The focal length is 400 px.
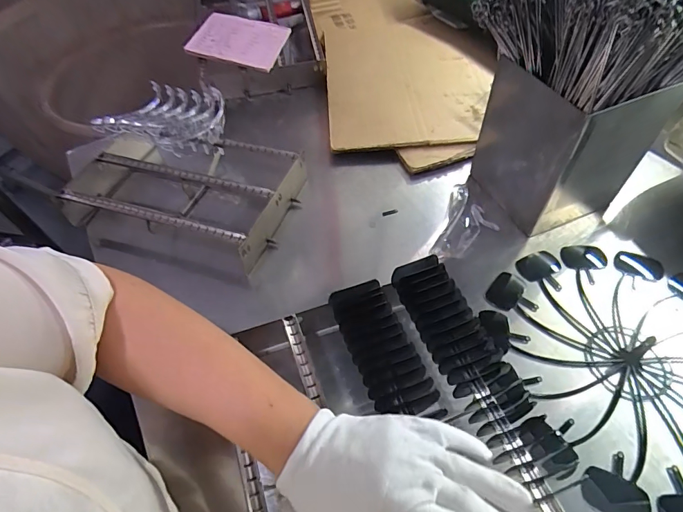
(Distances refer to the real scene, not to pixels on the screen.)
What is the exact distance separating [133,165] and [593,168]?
65.3cm

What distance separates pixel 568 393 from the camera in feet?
1.46

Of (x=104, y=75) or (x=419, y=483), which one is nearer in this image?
(x=419, y=483)

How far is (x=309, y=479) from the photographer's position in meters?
0.27

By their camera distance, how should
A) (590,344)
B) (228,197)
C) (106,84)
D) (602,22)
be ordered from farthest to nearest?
(106,84) → (228,197) → (590,344) → (602,22)

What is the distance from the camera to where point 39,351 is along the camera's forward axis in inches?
10.84

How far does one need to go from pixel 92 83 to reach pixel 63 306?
1.25m

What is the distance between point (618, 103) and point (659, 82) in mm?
47

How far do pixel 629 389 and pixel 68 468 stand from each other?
0.52 meters

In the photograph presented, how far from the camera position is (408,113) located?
0.81m

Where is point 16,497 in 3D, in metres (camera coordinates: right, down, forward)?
(-0.156, 0.116, 0.194)

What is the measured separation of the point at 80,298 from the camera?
29.8 cm

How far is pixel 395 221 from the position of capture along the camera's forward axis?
61.2 cm

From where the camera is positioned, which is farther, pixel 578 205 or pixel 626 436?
pixel 578 205

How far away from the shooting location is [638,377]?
0.45 m

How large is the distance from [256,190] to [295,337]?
0.24 metres

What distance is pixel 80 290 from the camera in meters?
0.30

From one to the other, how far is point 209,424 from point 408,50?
0.86 metres

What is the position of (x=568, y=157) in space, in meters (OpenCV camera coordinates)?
(0.265, -0.115, 0.470)

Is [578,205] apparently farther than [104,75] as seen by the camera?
No

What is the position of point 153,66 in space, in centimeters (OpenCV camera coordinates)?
(-57.0, -57.5, 122.5)

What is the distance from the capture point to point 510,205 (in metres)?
0.62

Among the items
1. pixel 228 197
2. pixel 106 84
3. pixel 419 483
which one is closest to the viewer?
pixel 419 483
